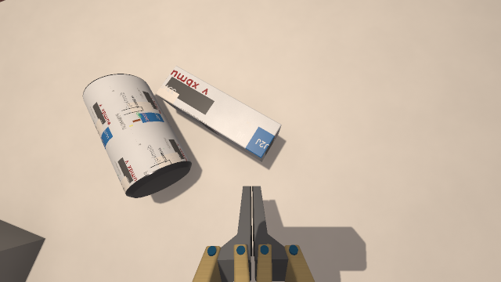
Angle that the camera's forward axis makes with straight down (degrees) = 12
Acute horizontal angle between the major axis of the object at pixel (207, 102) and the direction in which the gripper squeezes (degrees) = 33
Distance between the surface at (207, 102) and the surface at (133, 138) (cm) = 8
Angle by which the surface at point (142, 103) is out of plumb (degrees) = 35
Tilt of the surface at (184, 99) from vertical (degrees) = 90
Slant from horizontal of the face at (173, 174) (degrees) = 89
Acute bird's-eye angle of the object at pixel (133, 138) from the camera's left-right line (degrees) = 58
